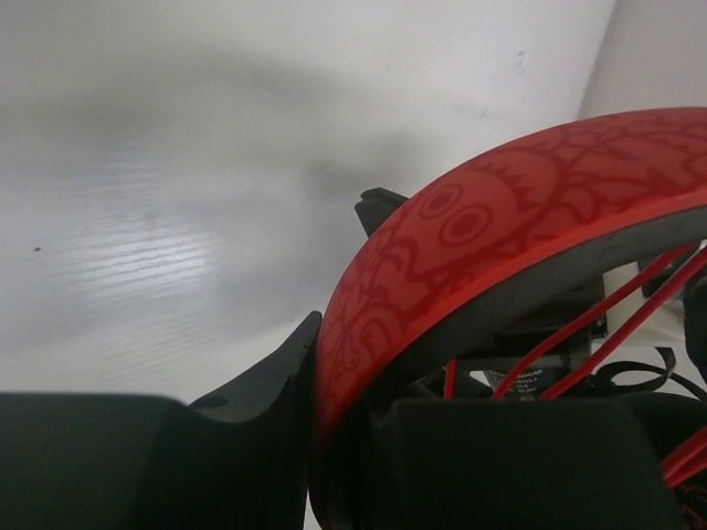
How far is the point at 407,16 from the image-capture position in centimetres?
31.4

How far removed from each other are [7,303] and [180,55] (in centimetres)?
13.6

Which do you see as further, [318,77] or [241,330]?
[241,330]

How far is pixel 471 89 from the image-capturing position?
425 millimetres

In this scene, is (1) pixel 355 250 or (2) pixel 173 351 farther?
(1) pixel 355 250

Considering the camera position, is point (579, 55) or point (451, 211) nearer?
point (451, 211)

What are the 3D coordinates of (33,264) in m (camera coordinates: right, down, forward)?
(-0.140, -0.002, 0.188)

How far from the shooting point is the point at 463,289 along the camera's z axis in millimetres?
63

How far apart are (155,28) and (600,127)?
19.4cm

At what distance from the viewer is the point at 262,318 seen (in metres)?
0.314

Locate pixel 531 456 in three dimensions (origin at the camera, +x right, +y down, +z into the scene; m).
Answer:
(0.013, 0.014, 0.032)

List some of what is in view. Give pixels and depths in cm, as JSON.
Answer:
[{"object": "patterned red headband", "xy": [486, 216], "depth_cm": 6.8}]

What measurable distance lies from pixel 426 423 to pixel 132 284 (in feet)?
0.751

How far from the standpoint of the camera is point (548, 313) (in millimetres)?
204

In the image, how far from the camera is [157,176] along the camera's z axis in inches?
8.52

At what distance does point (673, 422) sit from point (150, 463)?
264 millimetres

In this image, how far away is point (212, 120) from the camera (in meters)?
0.229

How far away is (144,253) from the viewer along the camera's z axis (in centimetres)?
22.6
